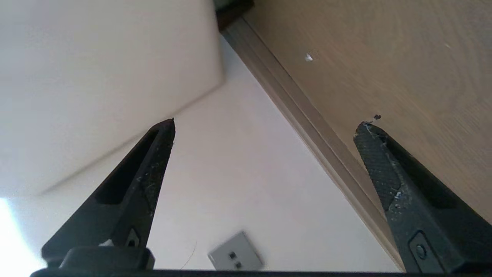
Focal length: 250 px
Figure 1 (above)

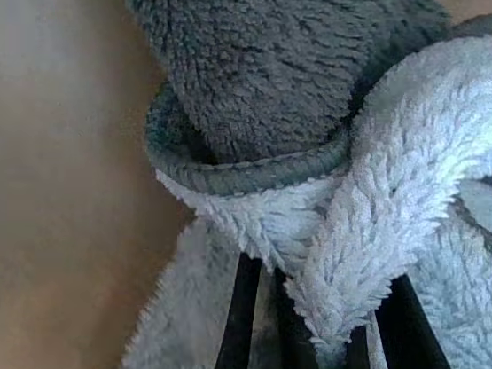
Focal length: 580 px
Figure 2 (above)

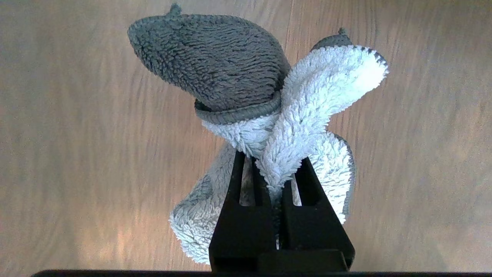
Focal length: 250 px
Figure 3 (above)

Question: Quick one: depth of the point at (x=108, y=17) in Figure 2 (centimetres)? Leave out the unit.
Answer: 13.7

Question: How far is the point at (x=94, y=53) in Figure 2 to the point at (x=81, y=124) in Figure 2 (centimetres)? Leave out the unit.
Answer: 1.6

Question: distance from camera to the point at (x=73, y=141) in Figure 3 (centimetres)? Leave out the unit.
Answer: 28.1

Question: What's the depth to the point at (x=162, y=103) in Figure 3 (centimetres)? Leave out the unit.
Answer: 28.3

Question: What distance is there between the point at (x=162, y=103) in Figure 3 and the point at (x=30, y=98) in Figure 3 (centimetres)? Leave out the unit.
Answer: 13.3

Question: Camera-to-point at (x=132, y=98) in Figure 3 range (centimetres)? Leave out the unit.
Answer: 27.6

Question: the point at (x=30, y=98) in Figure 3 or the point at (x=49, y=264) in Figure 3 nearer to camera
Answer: point at (x=30, y=98) in Figure 3

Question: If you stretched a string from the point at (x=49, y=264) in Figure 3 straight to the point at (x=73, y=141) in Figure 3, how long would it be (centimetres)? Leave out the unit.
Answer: 18.8

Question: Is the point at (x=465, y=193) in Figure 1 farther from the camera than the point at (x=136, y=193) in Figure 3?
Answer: yes

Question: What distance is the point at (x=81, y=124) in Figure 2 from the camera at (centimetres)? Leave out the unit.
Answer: 13.5

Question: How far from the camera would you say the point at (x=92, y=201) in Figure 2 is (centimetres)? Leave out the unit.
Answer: 13.6

